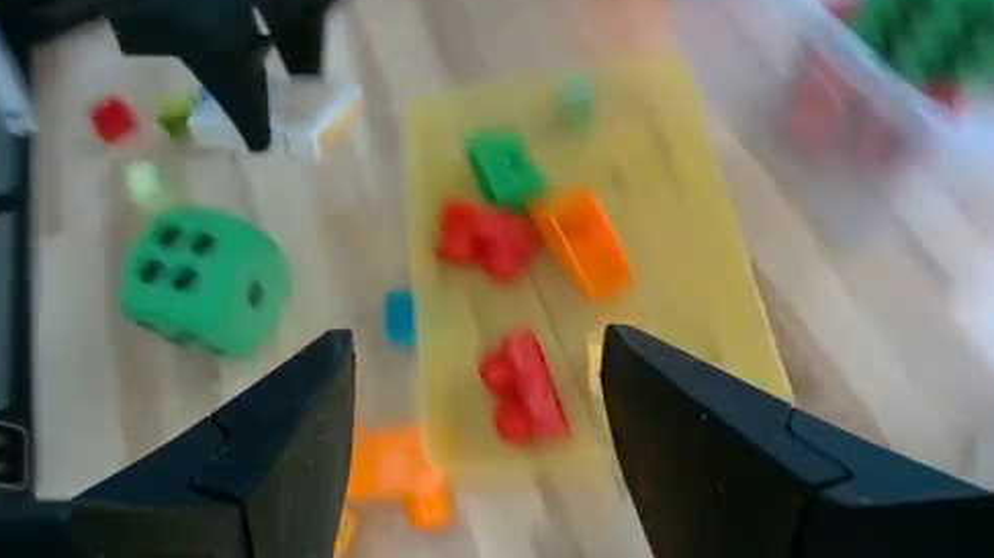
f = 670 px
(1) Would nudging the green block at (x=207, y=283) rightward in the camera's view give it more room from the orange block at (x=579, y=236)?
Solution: no
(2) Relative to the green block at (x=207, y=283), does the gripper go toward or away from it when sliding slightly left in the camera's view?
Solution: toward
